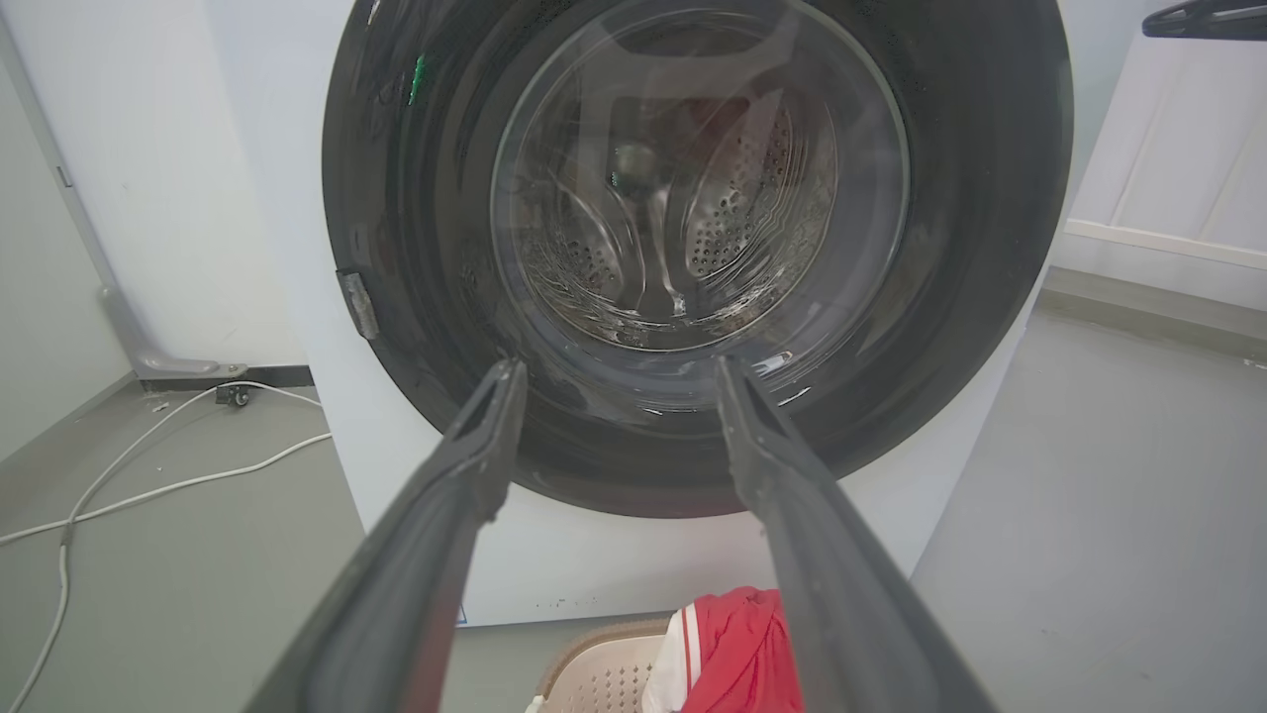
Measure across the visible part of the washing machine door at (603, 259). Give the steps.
Real size ≈ 49.0 cm
Endpoints: (335, 259), (1043, 259)
Apparent size = 1043 - 335 = 708 px
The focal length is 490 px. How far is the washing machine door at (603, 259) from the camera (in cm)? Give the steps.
Distance = focal length * real size / apparent size = 490 * 49.0 / 708 = 33.9 cm
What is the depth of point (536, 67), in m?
0.303
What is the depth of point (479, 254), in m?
0.349
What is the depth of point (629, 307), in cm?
43.2
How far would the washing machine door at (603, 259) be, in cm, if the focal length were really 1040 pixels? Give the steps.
Distance = focal length * real size / apparent size = 1040 * 49.0 / 708 = 72.0 cm
